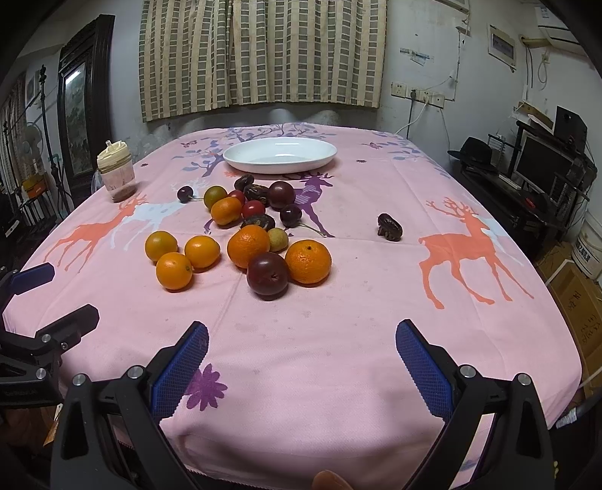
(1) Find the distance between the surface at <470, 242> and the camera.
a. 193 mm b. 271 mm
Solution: b
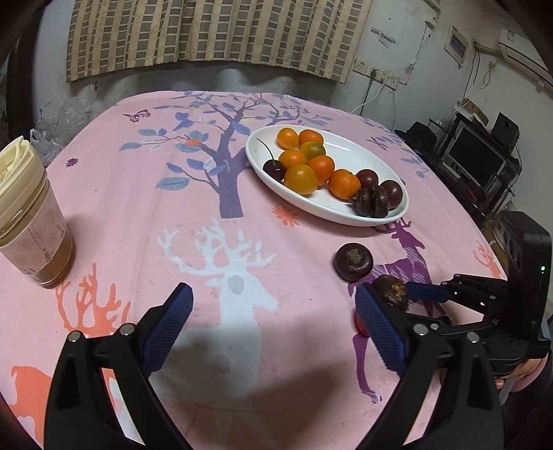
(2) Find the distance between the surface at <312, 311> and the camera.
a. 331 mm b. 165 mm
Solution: b
